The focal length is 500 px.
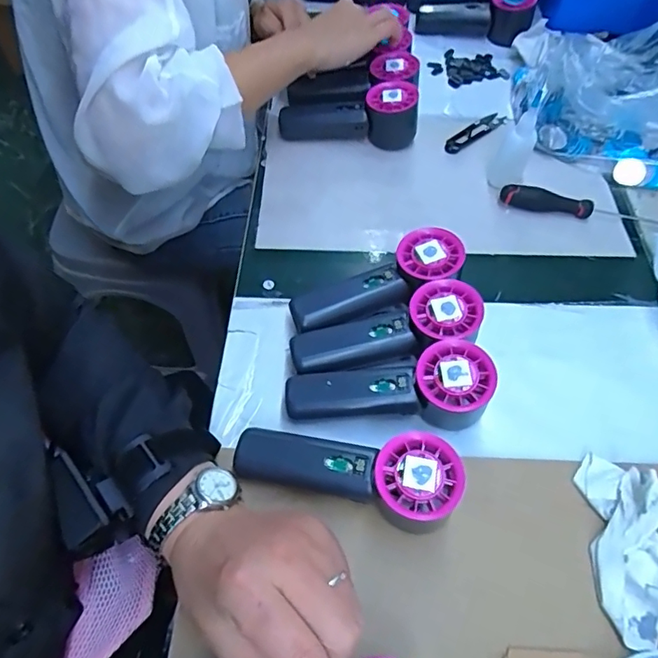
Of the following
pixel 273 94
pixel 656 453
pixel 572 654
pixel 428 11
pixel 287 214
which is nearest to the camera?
pixel 572 654

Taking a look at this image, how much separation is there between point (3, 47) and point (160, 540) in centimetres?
206.9

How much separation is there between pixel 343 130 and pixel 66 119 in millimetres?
324

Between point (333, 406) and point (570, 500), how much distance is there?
0.18 meters

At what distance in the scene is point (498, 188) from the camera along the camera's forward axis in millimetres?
551

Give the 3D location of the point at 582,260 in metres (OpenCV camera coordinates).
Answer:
(0.250, -0.068, 0.501)

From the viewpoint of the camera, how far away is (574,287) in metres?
0.48

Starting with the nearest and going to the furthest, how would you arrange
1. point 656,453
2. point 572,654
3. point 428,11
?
point 572,654
point 656,453
point 428,11

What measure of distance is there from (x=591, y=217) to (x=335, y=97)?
31.3cm

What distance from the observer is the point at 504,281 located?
485 millimetres

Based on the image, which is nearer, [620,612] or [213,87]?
[620,612]

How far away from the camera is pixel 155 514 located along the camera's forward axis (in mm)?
320

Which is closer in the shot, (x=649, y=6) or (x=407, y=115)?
(x=407, y=115)

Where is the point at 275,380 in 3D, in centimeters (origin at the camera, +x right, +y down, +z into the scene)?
(-4.5, 4.3, 42.3)

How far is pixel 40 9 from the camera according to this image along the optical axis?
501 millimetres

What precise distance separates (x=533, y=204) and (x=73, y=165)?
1.770ft

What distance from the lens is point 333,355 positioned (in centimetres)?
40.2

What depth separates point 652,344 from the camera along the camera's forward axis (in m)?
0.44

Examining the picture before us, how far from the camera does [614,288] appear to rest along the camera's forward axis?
479mm

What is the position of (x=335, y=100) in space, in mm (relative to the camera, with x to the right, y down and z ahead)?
(8, -269, 585)

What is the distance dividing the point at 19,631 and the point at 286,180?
45.4 cm

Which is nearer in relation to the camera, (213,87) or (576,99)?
(213,87)

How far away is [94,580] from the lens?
1.214 feet
